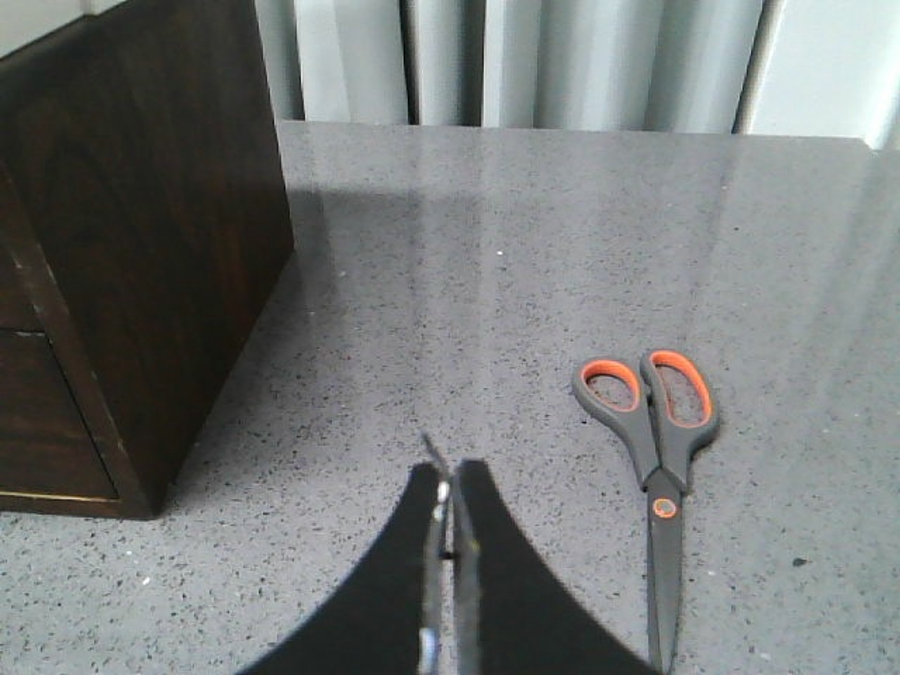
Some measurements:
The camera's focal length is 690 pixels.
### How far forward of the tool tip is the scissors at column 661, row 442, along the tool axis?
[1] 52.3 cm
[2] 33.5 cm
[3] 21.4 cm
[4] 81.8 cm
3

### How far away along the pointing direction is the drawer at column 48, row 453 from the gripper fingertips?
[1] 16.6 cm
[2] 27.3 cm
1

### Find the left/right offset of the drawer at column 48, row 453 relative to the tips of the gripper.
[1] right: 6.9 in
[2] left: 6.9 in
2

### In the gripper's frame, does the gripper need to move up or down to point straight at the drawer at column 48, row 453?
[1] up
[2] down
2

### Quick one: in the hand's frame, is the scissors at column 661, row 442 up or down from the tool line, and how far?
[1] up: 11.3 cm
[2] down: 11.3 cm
2

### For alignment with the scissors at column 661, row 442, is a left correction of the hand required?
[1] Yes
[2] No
2

